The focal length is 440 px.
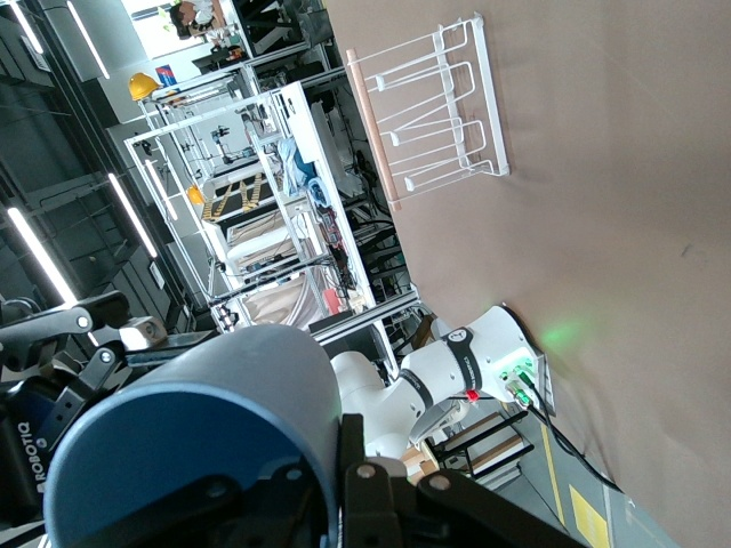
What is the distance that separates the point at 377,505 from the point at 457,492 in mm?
21

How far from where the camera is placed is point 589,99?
0.498 meters

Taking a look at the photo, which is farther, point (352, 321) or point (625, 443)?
point (352, 321)

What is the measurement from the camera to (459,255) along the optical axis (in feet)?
3.550

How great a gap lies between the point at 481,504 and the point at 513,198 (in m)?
0.698

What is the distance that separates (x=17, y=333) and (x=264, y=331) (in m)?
0.161

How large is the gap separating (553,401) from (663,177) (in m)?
0.579

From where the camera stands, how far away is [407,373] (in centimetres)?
82.5

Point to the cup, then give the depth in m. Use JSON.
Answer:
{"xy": [194, 446], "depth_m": 0.176}

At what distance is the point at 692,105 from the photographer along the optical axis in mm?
390

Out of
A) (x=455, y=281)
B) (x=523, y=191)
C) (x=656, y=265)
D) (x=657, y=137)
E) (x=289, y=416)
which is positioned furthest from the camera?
(x=455, y=281)

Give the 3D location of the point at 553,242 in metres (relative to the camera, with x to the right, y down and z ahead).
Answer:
(0.285, -0.051, 0.679)

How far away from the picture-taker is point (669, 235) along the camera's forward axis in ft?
1.533

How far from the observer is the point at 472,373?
85.9cm

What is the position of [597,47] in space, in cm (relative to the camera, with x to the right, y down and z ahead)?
(24.1, -24.0, 46.0)

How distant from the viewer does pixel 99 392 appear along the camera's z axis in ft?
0.778

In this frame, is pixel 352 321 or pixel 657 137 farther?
pixel 352 321

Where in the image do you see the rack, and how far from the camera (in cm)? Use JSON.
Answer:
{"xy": [484, 104], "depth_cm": 69.8}

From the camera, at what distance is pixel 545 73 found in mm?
549
